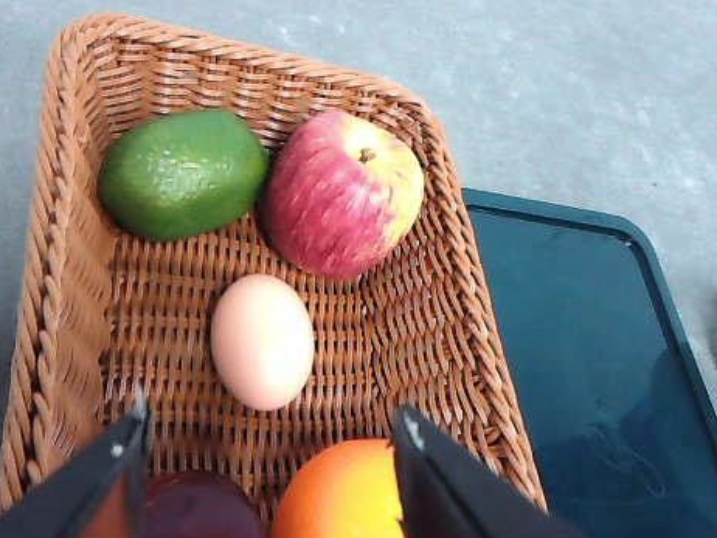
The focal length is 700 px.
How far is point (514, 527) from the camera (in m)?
0.086
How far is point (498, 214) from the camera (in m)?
0.438
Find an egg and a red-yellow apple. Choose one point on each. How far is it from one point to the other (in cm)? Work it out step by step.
Egg: pixel (261, 323), depth ≈ 28.5 cm
Red-yellow apple: pixel (343, 194), depth ≈ 29.9 cm
Gap across the image ≈ 6.4 cm
Depth gap = 29.9 - 28.5 = 1.4 cm
Distance = √(gap across the image² + depth gap²) = √(6.4² + 1.4²) = 6.6 cm
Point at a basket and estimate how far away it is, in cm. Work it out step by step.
Location: (115, 307)
Opposite edges: (269, 517), (285, 53)
Size in pixels = √((285 - 269)² + (517 - 53)²) = 464 px
Physical size ≈ 21.4 cm
Depth = focal length × physical size / size in pixels = 700 × 21.4 / 464 = 32.3 cm
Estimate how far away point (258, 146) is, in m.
0.318
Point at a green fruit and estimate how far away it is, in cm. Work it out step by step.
Location: (182, 175)
Opposite edges: (101, 201), (262, 148)
Size in pixels = √((262 - 101)² + (201 - 148)²) = 169 px
Physical size ≈ 7.4 cm
Depth = focal length × physical size / size in pixels = 700 × 7.4 / 169 = 30.7 cm
